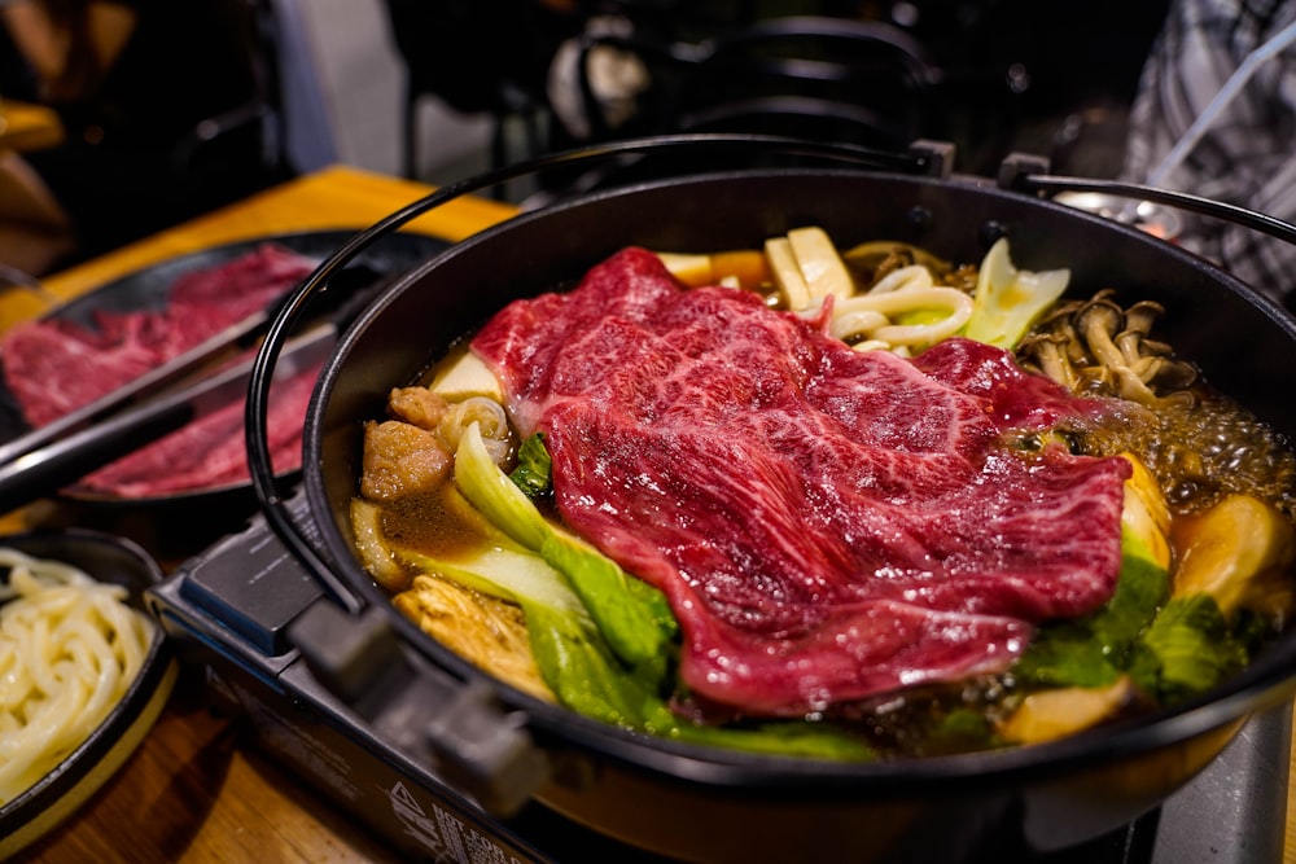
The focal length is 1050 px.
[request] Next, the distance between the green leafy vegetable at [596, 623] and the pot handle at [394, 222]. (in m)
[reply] 0.134
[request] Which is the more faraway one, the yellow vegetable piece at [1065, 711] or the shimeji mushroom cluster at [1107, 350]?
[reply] shimeji mushroom cluster
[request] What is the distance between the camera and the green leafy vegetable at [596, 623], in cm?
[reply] 27.0
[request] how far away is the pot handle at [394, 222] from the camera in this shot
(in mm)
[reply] 312
